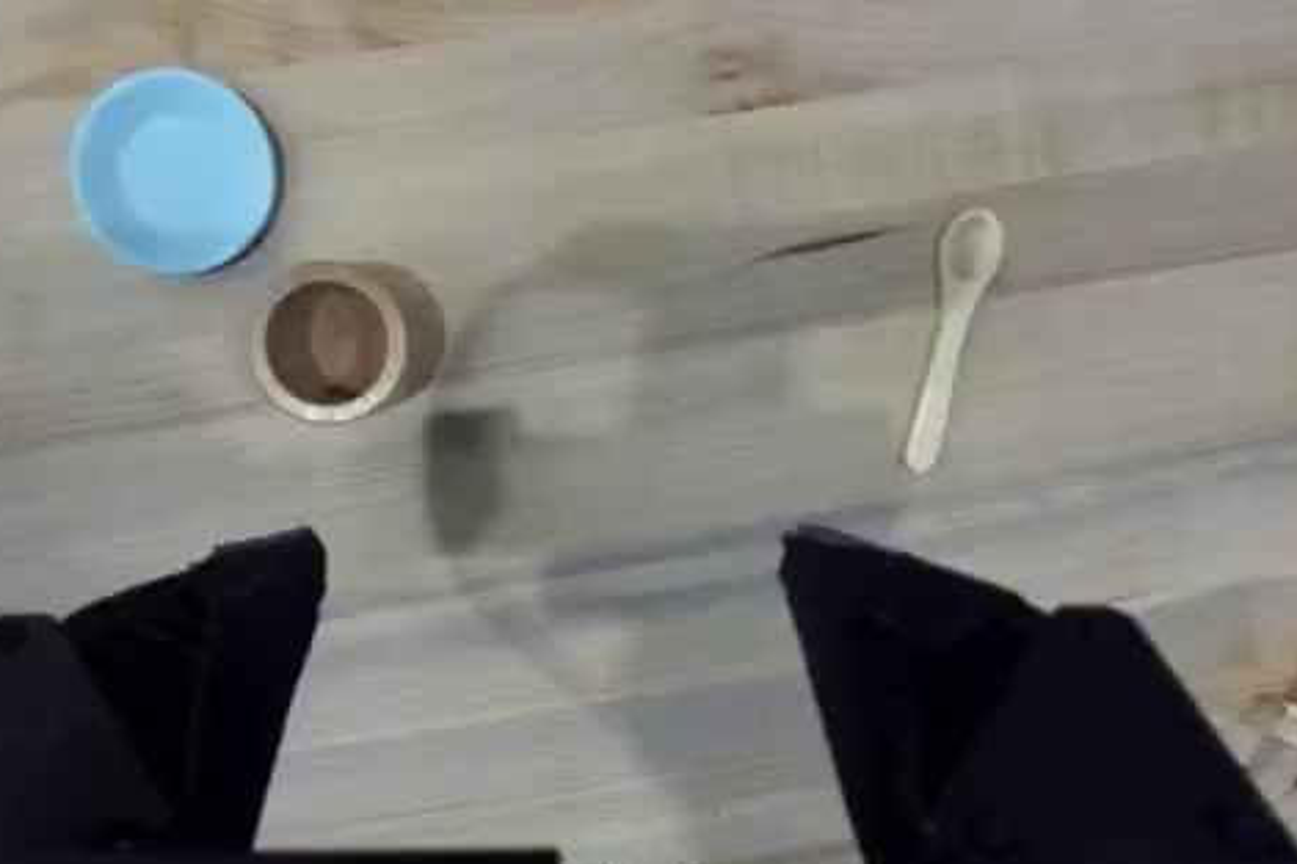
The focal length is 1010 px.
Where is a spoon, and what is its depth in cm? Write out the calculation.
Position in the image: (953, 332)
Opposite edges: (936, 462), (977, 209)
Span in pixels = sqrt((977 - 936)^2 + (462 - 209)^2) = 256 px
Actual span: about 10.6 cm
Depth = focal length * actual span / span in pixels = 1010 * 10.6 / 256 = 41.8 cm
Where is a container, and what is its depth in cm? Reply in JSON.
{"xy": [343, 340], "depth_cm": 38.3}
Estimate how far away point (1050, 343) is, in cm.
42.8
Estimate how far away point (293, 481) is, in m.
0.423
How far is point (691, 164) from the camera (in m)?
0.414
